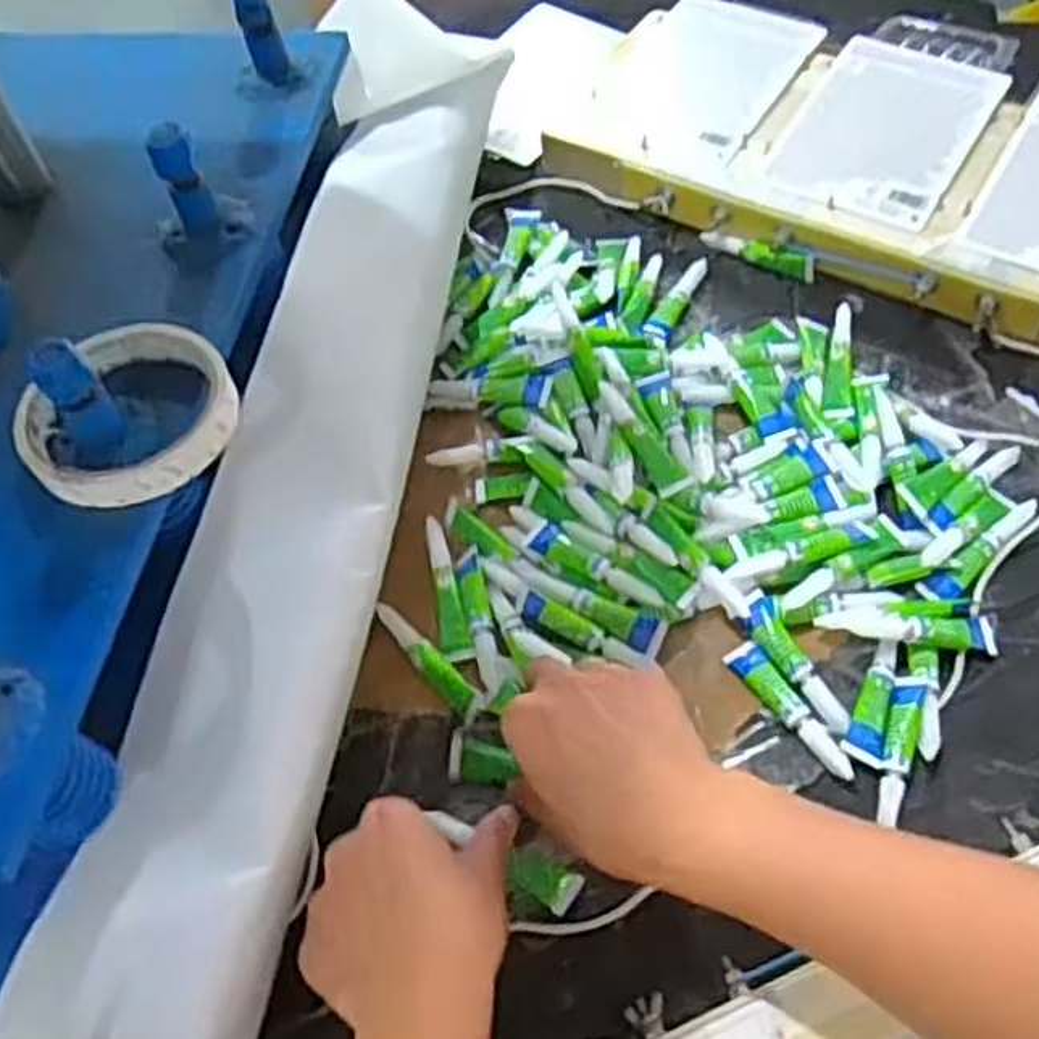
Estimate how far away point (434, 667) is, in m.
0.533
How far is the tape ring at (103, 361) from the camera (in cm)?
45.2
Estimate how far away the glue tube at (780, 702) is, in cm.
51.2
